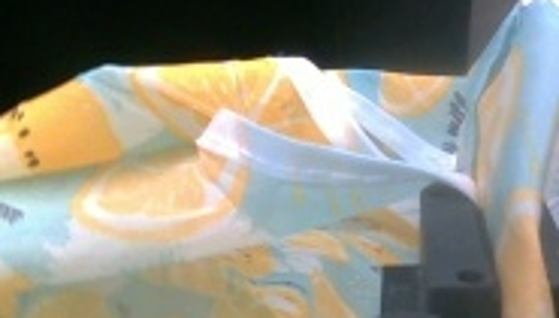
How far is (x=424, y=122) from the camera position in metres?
0.171

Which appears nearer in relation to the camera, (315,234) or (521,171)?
(521,171)

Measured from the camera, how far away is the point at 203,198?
18.2cm

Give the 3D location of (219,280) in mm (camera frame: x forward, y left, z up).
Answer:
(183, 15, -33)

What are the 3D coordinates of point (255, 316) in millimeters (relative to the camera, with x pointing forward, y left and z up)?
(182, 6, -43)

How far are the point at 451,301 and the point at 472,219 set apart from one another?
0.97 inches

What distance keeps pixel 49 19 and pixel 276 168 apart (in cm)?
69.3

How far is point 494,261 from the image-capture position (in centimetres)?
8.4

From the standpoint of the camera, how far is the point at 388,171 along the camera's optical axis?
0.157 m

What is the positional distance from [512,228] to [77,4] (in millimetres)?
792

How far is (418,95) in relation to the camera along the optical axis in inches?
6.83

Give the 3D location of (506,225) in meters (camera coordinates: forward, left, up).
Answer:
(0.089, -0.032, -0.009)

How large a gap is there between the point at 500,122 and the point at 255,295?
92 millimetres

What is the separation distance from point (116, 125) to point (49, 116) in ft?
0.057

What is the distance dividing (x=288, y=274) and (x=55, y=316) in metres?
0.060

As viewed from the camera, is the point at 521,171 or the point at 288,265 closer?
the point at 521,171

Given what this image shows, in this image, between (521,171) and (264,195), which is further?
(264,195)

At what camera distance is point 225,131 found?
0.182 m

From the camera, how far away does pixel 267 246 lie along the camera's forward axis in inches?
7.09

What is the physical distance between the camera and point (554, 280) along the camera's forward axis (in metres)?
0.079

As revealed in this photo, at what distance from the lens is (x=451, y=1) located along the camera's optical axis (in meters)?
1.217
